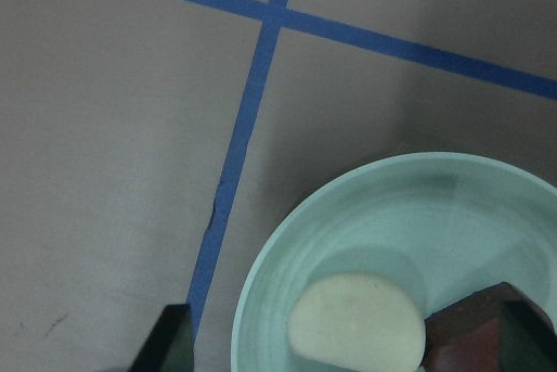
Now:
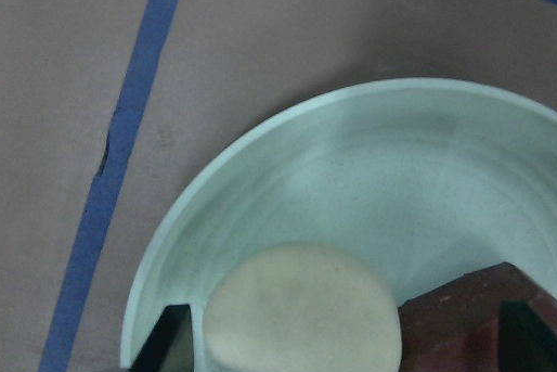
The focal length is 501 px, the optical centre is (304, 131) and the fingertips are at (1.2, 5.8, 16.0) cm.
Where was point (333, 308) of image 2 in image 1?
[375, 312]
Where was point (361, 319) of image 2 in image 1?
[394, 319]
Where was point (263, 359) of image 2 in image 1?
[330, 350]
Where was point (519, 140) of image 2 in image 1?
[503, 191]
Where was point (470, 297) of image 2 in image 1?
[477, 307]
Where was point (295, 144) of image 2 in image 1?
[343, 202]
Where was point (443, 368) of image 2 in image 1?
[459, 355]
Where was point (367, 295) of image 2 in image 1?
[397, 302]
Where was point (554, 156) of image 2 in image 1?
[531, 201]
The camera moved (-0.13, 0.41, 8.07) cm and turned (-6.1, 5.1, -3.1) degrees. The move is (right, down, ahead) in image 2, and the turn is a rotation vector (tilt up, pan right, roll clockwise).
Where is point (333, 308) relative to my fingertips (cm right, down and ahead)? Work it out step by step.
Match in image 1: (375, 312)
Lens distortion: small
Without the rotation = (375, 312) rotated by (6.1, -5.1, 3.1) degrees = (320, 255)
Disparity in y = 255 - 308 = -53 px
Pixels from centre = 255 - 131 = 124 px
Depth = (focal length · move down - pixels from centre · move ahead) / disparity = (501 · 0.41 - 124 · 8.07) / (-53) = (205.41 - 1000.68) / (-53) = -795.27 / (-53) = 15.0 cm
Right of the camera = (x - centre x) · depth / focal length = (333 - 304) · 15.0 / 501 = 0.9 cm
Down from the camera = (y - centre y) · depth / focal length = (308 - 131) · 15.0 / 501 = 5.3 cm
From the fingertips = (right, down, depth) - fingertips = (0.9, 5.3, 15.0) - (1.2, 5.8, 16.0) = (-0.3, -0.5, -1.0) cm
If I closed now, would that point be between the fingertips? yes
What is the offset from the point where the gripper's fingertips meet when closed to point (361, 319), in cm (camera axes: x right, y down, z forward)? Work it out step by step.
Match in image 1: (394, 319)
Lens distortion: small
Without the rotation = (394, 319) rotated by (6.1, -5.1, 3.1) degrees = (338, 262)
Disparity in y = 262 - 319 = -57 px
Pixels from centre = 262 - 131 = 131 px
Depth = (focal length · move down - pixels from centre · move ahead) / disparity = (501 · 0.41 - 131 · 8.07) / (-57) = (205.41 - 1057.17) / (-57) = -851.76 / (-57) = 14.9 cm
Right of the camera = (x - centre x) · depth / focal length = (361 - 304) · 14.9 / 501 = 1.7 cm
Down from the camera = (y - centre y) · depth / focal length = (319 - 131) · 14.9 / 501 = 5.6 cm
From the fingertips = (right, down, depth) - fingertips = (1.7, 5.6, 14.9) - (1.2, 5.8, 16.0) = (0.5, -0.2, -1.1) cm
If I closed now, would that point be between the fingertips? yes
